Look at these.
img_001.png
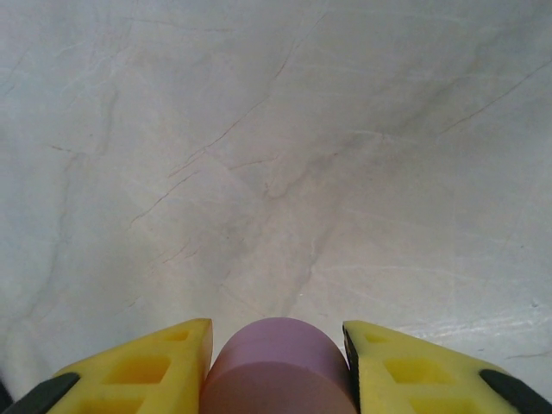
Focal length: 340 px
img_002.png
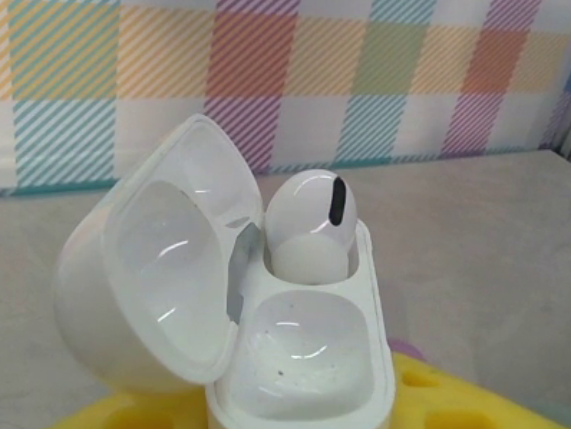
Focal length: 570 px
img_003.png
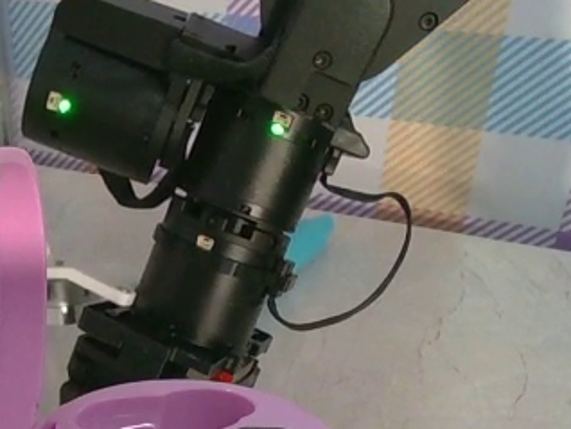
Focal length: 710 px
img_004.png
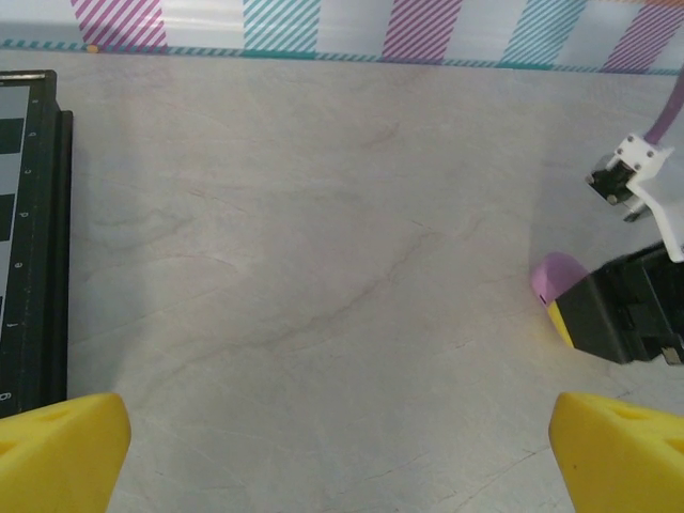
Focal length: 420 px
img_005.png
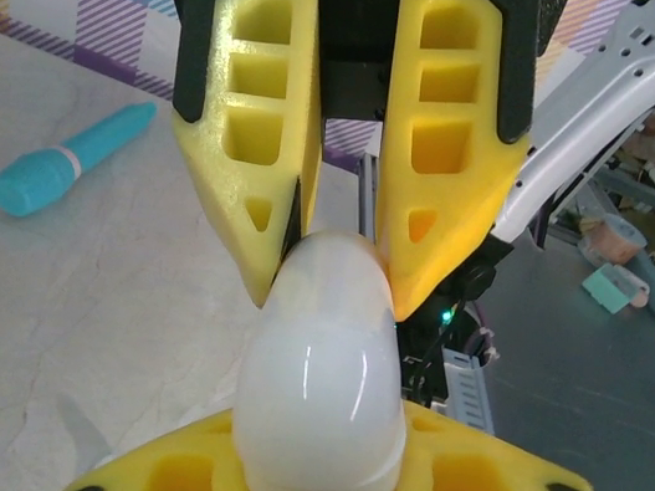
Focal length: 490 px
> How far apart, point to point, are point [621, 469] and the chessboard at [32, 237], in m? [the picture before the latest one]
0.308 metres
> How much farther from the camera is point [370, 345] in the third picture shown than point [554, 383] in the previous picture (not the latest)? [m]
0.200 metres
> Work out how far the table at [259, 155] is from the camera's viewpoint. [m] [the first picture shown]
0.162 metres
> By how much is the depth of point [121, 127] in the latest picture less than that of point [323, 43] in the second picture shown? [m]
0.077 metres
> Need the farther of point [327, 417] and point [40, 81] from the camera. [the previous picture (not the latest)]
point [40, 81]
